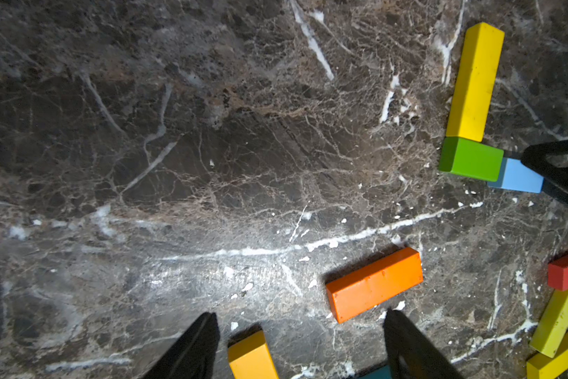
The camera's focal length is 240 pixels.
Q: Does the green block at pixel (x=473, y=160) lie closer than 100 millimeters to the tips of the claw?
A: Nope
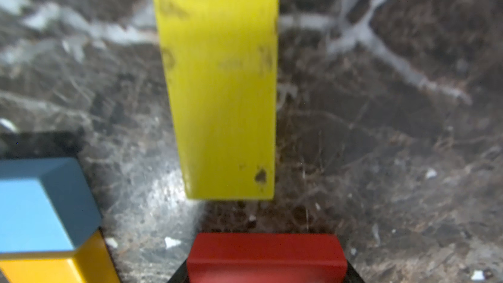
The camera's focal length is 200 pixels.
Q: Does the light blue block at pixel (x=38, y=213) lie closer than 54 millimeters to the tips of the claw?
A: Nope
